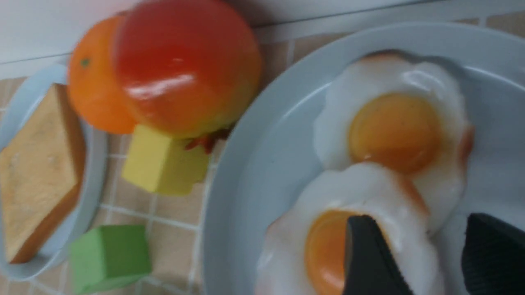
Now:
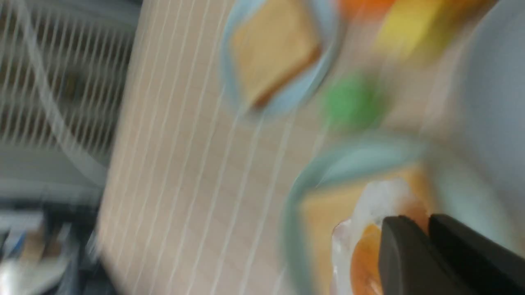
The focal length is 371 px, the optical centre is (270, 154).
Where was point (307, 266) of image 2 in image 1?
out of view
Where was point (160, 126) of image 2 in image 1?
out of view
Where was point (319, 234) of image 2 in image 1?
out of view
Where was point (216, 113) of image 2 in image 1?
out of view
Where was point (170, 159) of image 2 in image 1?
out of view
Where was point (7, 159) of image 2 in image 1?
out of view
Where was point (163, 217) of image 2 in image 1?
out of view
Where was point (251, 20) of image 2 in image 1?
[18, 143]
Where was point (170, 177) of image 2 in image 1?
out of view
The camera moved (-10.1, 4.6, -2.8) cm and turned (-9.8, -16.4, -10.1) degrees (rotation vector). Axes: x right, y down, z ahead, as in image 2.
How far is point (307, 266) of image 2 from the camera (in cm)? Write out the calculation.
Same point in image 1: out of view, so can't triangulate
Estimated depth ≈ 33.6 cm
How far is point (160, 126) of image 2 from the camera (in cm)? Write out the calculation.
Same point in image 1: out of view, so can't triangulate
Estimated depth ≈ 62.7 cm
